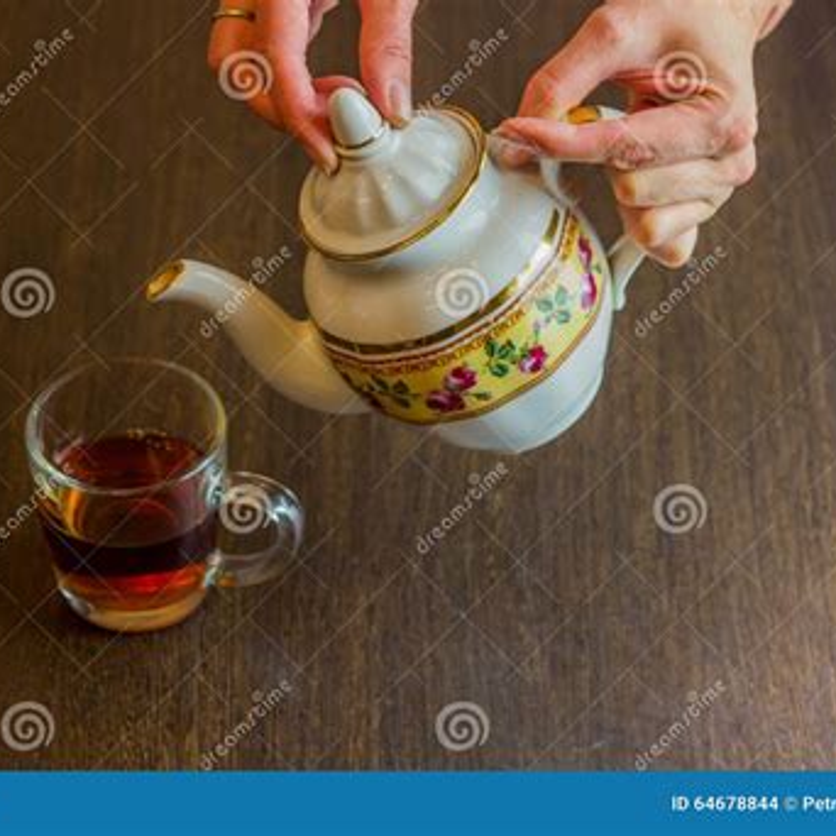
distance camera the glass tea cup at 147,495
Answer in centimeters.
approx. 93.6 centimeters

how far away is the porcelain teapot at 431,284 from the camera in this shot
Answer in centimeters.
approx. 90.7 centimeters

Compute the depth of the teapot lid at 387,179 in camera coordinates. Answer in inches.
approx. 35.2 inches

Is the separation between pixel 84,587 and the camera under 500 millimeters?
no

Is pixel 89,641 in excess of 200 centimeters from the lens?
no

